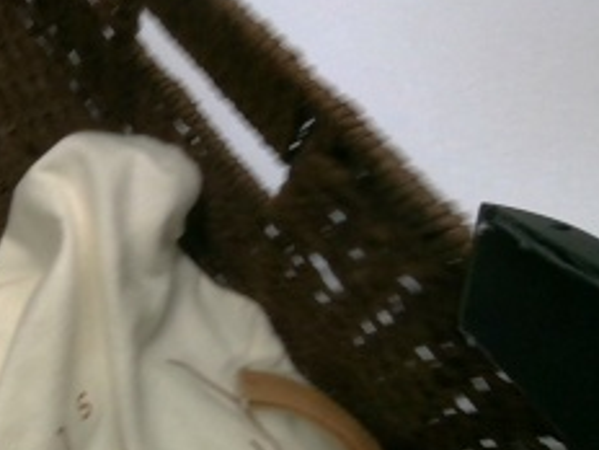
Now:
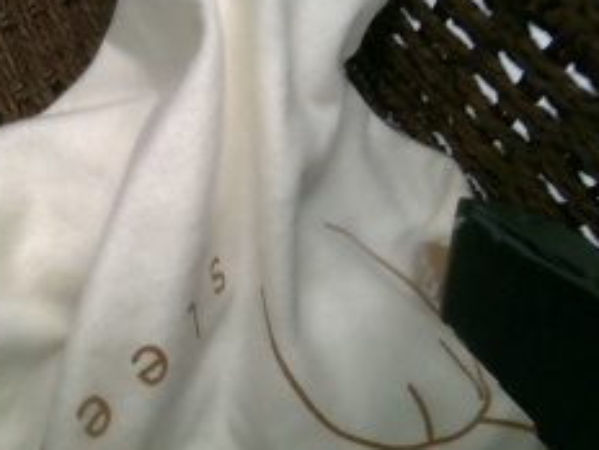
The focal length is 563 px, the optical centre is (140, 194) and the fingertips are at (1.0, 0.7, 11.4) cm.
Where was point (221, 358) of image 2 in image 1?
out of view
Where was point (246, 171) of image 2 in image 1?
[100, 329]
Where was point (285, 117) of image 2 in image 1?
[119, 291]
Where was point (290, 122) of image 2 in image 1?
[124, 294]
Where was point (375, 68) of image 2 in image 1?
[202, 242]
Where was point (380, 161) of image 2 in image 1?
[209, 309]
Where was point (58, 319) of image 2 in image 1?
out of view
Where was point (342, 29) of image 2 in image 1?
[159, 228]
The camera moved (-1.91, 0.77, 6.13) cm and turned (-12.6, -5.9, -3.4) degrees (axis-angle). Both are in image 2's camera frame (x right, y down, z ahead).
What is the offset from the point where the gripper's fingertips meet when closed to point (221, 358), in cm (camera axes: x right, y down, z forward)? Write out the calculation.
Match in image 1: out of view, so can't triangulate
Depth ≈ 13.2 cm
Right of the camera = (x − centre x) × depth ÷ focal length = (221 − 140) × 13.2 ÷ 563 = 1.9 cm
Down from the camera = (y − centre y) × depth ÷ focal length = (358 − 194) × 13.2 ÷ 563 = 3.8 cm
Offset = (right, down, depth) − fingertips = (1.9, 3.8, 13.2) − (1.0, 0.7, 11.4) = (0.9, 3.1, 1.8) cm
Would the fingertips close on that exact spot? no
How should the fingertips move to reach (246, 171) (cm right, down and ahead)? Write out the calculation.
Match in image 1: (100, 329)
Lens distortion: small
Corrected for the turn = (100, 329) rotated by (12.6, 5.9, 3.4) degrees = (154, 202)
Disparity in x = 154 − 246 = -92 px
Pixels from centre = 154 − 140 = 14 px
Depth = (focal length × move right − pixels from centre × move ahead) ÷ disparity = (563 × (-1.91) − 14 × 6.13) ÷ (-92) = (-1075.33 − 85.82) ÷ (-92) = -1161.15 ÷ (-92) = 12.6 cm
Right of the camera = (x − centre x) × depth ÷ focal length = (246 − 140) × 12.6 ÷ 563 = 2.4 cm
Down from the camera = (y − centre y) × depth ÷ focal length = (171 − 194) × 12.6 ÷ 563 = -0.5 cm
Offset = (right, down, depth) − fingertips = (2.4, -0.5, 12.6) − (1.0, 0.7, 11.4) = (1.4, -1.2, 1.2) cm
Would the fingertips close on that exact spot? no
